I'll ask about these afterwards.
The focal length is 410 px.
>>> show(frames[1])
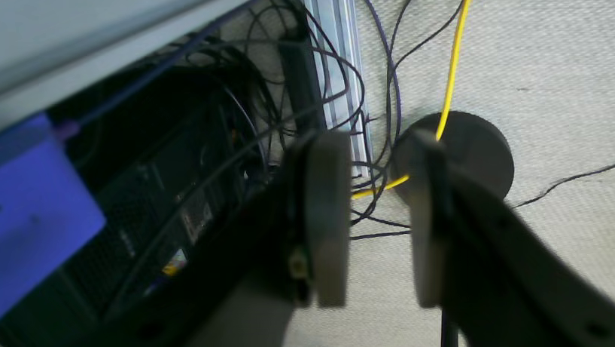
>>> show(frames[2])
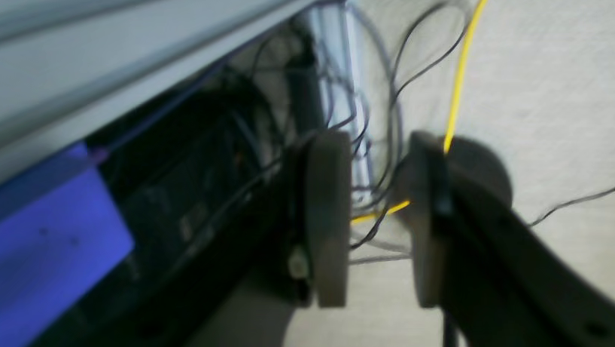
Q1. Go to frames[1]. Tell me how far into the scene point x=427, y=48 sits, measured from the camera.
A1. 65.9 centimetres

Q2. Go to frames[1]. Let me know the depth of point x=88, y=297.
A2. 45.2 centimetres

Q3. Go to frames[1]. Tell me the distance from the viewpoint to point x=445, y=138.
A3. 70.7 centimetres

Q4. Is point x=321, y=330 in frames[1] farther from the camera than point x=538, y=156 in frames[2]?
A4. yes

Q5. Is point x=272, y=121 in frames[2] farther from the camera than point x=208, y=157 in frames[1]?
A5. yes

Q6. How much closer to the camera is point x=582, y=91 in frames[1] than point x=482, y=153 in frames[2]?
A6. 9.9 centimetres

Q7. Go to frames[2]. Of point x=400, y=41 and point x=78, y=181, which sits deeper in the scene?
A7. point x=400, y=41

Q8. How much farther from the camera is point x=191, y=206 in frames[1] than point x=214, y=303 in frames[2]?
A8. 54.2 centimetres

